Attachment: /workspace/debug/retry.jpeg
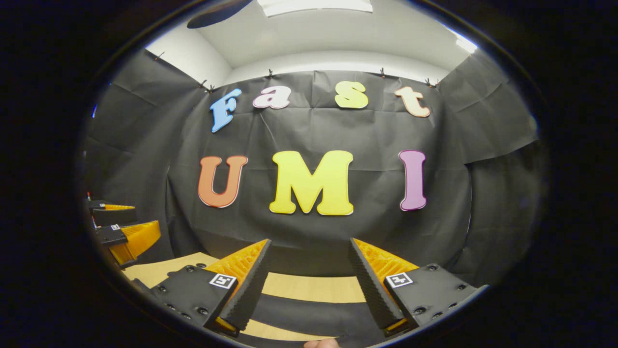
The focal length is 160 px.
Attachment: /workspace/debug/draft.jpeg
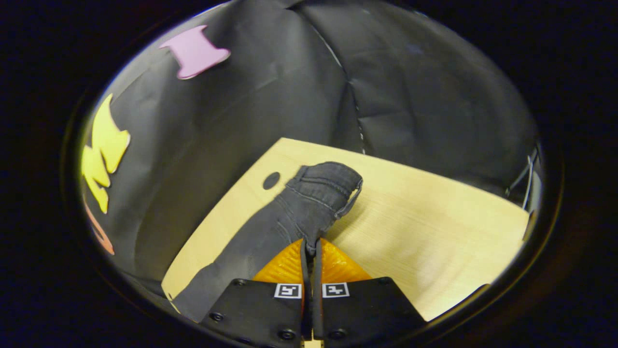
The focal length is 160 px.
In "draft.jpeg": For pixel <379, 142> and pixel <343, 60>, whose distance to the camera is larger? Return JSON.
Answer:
{"result": "pixel <379, 142>"}
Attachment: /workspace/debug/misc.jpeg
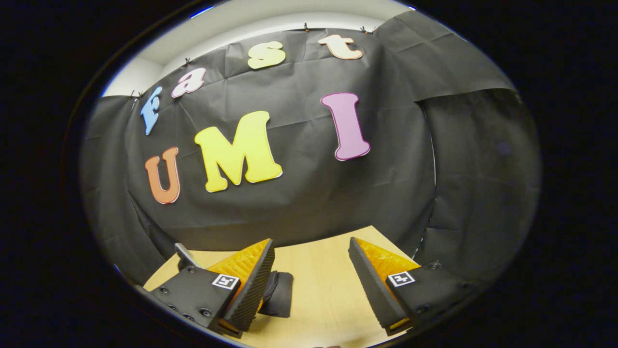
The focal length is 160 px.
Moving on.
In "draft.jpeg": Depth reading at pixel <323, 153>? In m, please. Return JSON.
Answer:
{"result_m": 0.342}
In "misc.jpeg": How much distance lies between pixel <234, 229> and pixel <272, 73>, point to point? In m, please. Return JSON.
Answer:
{"result_m": 0.872}
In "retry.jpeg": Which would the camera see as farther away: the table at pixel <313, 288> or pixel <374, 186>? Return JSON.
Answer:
{"result": "pixel <374, 186>"}
